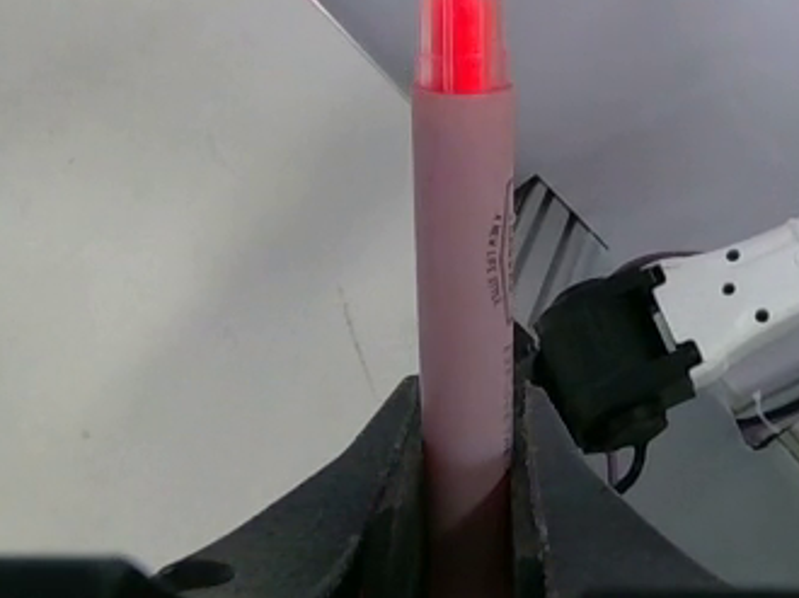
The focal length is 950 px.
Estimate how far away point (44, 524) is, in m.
0.371
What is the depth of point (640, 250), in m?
0.831
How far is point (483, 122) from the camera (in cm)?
9.7
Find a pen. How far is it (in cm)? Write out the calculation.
Location: (463, 107)
Edge pixels: (417, 251), (509, 251)
Span in the image = 509 - 417 = 92 px
True span ~ 1.0 cm
Distance = focal length * true span / span in the image = 950 * 1.0 / 92 = 10.3 cm
